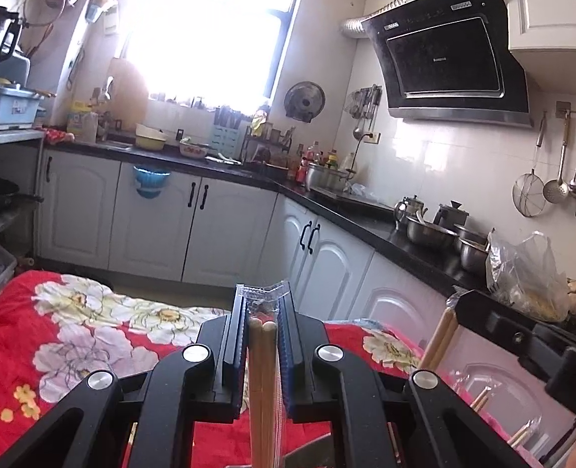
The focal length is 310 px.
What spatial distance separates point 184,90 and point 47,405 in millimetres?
2018

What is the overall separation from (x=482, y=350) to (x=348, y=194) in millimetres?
1164

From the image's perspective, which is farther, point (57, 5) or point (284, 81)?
point (284, 81)

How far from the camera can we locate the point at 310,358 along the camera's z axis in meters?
0.081

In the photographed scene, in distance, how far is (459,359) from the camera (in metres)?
0.572

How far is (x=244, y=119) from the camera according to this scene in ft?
6.440

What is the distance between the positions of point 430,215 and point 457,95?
1.906ft

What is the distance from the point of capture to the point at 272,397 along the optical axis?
0.357 feet

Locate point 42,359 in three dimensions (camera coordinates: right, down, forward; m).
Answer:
(-0.296, 0.161, 0.264)

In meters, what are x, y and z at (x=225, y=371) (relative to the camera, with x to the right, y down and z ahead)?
(-0.016, 0.037, 0.076)

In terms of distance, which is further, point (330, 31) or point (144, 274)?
point (330, 31)

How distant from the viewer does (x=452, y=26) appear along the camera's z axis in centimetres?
92.4

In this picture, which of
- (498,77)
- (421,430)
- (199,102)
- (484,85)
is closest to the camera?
(421,430)

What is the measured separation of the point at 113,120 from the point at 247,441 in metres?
1.923

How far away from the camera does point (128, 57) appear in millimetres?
1601

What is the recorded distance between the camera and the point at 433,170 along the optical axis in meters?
1.375

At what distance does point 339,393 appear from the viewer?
0.224 ft

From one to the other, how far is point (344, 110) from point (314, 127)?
280 mm

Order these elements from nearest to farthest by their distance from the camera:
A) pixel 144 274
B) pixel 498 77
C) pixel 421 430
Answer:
pixel 421 430 < pixel 498 77 < pixel 144 274

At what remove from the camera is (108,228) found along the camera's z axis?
4.425ft

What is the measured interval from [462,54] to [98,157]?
5.598ft

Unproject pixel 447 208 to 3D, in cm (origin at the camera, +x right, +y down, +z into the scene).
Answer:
(63.8, -9.6, 110.8)
